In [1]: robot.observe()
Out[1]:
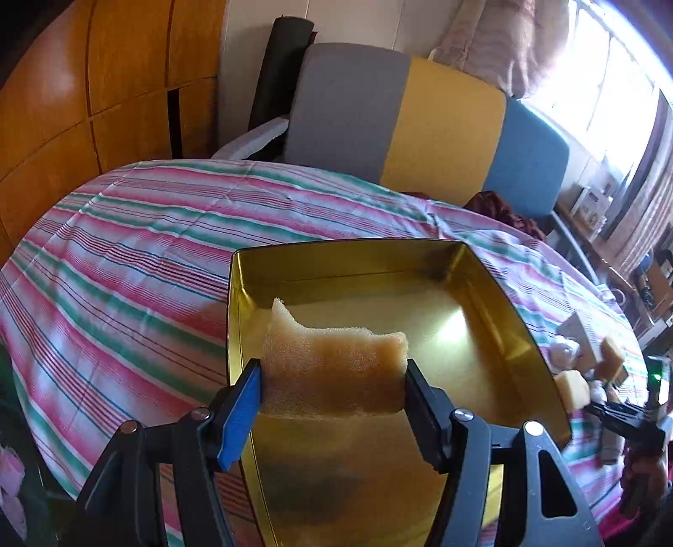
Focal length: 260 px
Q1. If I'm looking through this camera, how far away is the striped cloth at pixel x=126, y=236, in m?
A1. 0.297 m.

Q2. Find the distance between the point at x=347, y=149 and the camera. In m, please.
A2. 0.830 m.

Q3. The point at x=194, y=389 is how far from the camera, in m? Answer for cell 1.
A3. 0.192 m.

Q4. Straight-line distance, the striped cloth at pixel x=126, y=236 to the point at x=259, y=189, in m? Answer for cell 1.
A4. 0.233 m.

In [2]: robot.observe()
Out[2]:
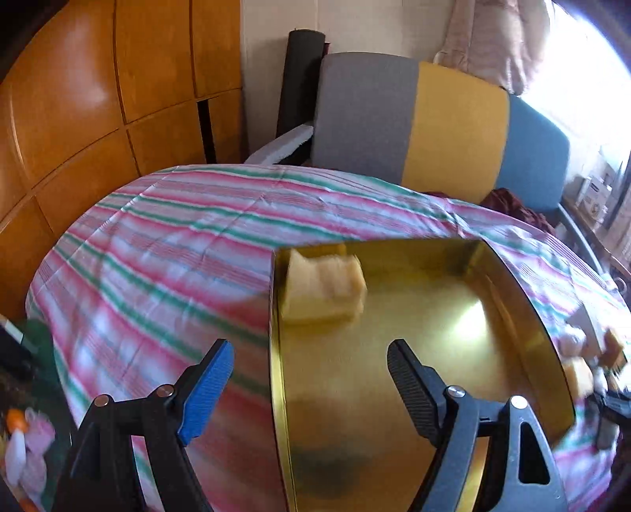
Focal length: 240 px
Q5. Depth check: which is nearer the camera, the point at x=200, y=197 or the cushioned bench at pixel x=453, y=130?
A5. The point at x=200, y=197.

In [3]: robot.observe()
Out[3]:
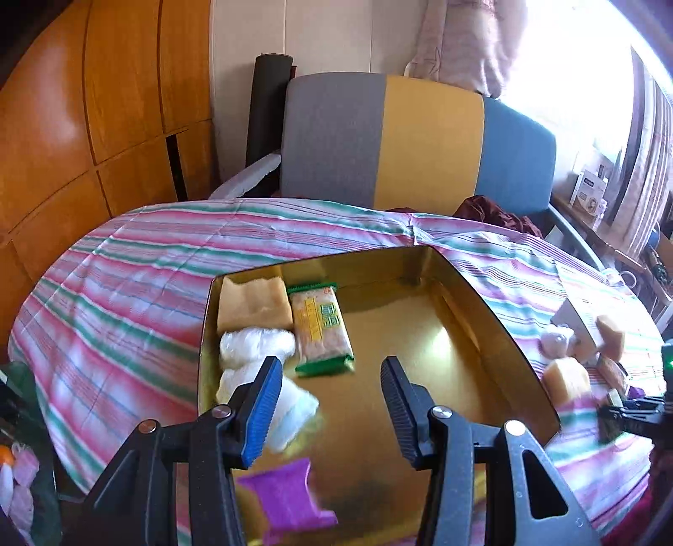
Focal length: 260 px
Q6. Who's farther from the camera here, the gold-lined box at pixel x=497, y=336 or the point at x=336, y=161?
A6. The point at x=336, y=161.

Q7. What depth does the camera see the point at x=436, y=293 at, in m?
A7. 0.322 m.

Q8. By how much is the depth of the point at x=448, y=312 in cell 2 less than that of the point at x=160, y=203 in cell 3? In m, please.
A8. 0.641 m.

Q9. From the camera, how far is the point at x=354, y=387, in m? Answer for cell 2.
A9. 0.200 m.

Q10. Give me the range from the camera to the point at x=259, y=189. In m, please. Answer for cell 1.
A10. 0.399 m.

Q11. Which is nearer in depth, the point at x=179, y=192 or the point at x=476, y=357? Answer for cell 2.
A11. The point at x=476, y=357.

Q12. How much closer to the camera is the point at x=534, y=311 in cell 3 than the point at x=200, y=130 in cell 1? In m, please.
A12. 0.614 m.

